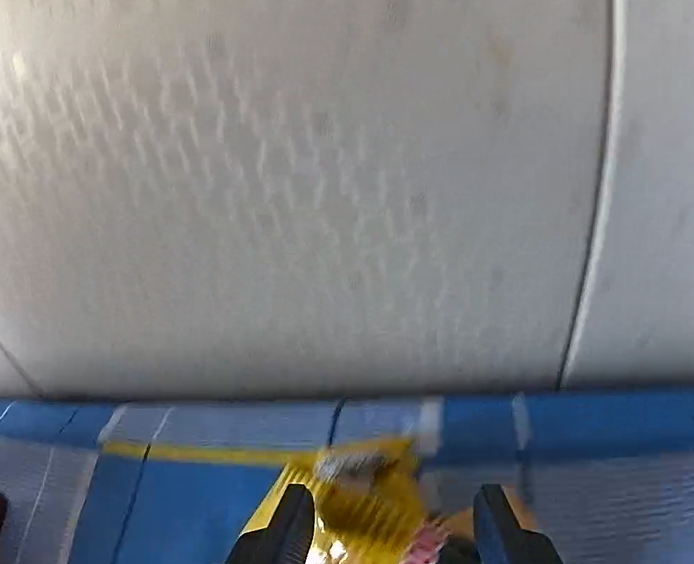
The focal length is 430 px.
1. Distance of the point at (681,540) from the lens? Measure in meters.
Around 0.099 m.
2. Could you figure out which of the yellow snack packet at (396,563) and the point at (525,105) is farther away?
My answer is the point at (525,105).
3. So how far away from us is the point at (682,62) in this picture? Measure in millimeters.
Roughly 110 mm.
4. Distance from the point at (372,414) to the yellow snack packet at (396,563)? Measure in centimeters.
Close to 8.2 cm.
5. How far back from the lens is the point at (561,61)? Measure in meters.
0.124 m or so.
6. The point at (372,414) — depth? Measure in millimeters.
It's 180 mm away.
